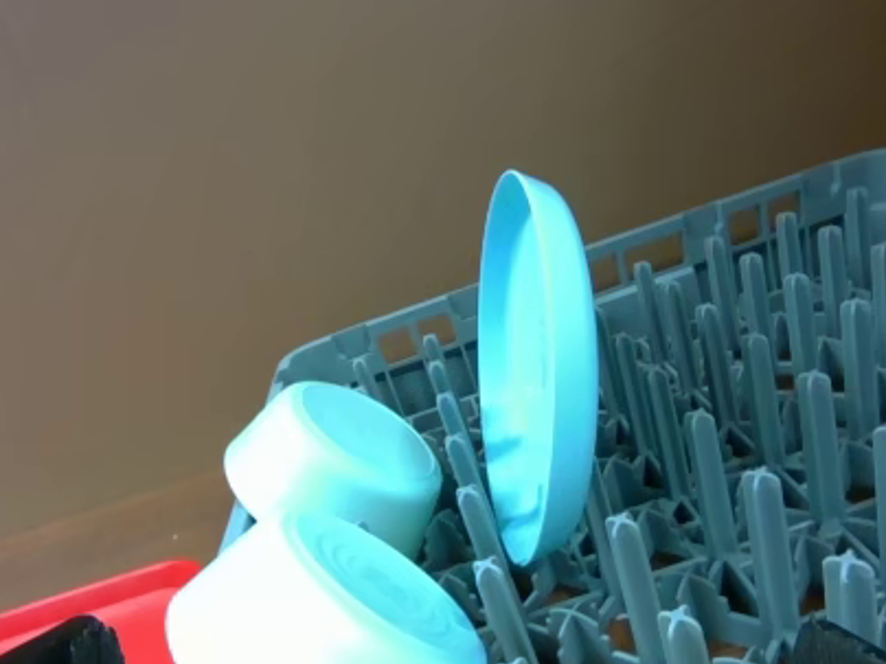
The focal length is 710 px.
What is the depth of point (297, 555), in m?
0.231
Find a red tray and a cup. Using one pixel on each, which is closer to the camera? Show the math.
Red tray: at (130, 599), depth ≈ 49.1 cm
Cup: at (330, 456), depth ≈ 33.7 cm
Comparison: 33.7 < 49.1
Closer: cup
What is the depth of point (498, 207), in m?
0.370
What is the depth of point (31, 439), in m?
0.627
